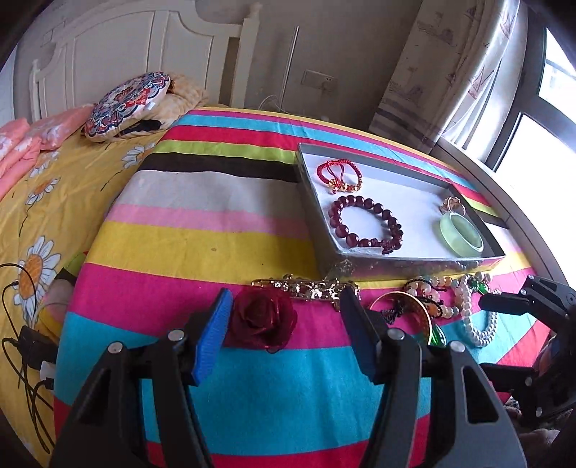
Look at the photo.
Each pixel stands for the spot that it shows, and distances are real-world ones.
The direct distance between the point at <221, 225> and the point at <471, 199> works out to 55.2 cm.
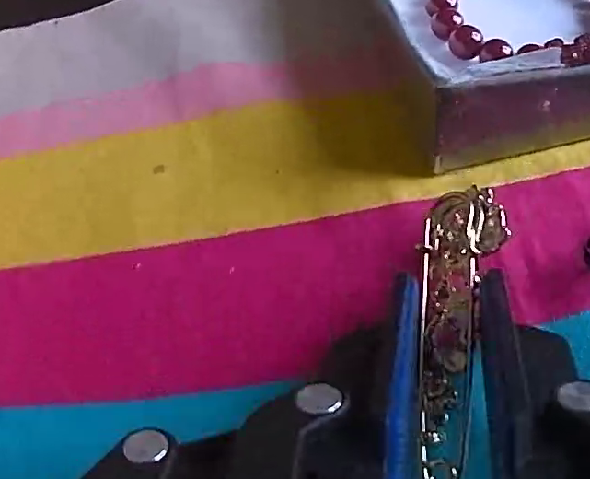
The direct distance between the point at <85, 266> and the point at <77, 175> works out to 3.5 cm.
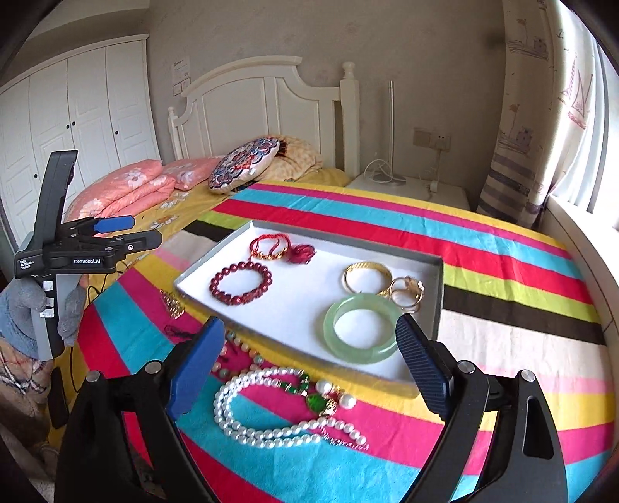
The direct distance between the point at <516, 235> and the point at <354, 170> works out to 88.5 cm.
